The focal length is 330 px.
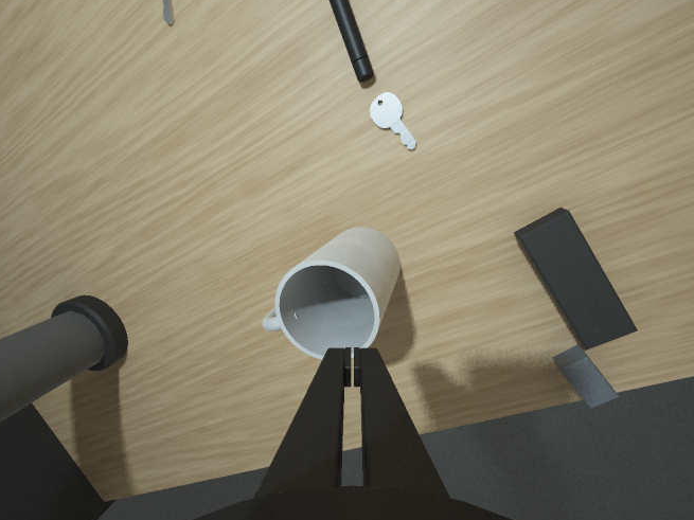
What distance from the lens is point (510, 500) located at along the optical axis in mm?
1359

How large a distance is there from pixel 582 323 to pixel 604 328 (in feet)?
0.049

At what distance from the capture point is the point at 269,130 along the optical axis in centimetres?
28.0

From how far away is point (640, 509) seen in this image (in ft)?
3.999

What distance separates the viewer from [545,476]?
1.285 m

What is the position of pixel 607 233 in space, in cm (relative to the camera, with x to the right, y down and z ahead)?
(18.8, -1.9, 23.5)

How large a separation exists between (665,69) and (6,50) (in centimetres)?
54.2

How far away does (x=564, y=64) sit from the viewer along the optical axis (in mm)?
215

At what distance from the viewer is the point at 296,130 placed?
27.4 centimetres

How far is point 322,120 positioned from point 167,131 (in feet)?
0.484

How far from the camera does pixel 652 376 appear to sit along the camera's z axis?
0.254 meters

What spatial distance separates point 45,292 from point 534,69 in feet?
1.805

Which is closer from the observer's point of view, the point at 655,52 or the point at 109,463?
the point at 655,52

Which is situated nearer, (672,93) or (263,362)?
(672,93)

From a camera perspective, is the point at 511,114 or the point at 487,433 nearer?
the point at 511,114

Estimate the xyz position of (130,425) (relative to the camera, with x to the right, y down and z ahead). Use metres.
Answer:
(-0.281, 0.215, 0.440)

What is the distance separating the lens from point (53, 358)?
0.330 m
